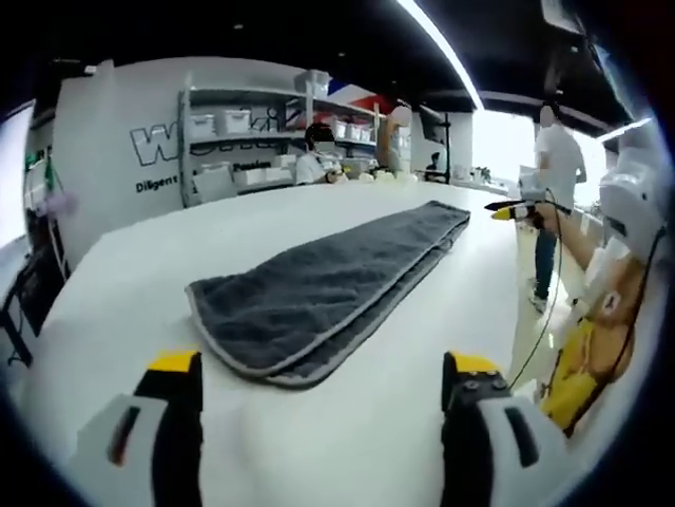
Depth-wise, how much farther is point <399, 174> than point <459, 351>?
roughly 1.31 m
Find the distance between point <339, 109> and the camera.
roughly 2.99 m
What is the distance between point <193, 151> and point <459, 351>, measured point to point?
roughly 2.88 m
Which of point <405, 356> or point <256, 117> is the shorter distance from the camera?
point <405, 356>
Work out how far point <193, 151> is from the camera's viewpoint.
roughly 2.04 m
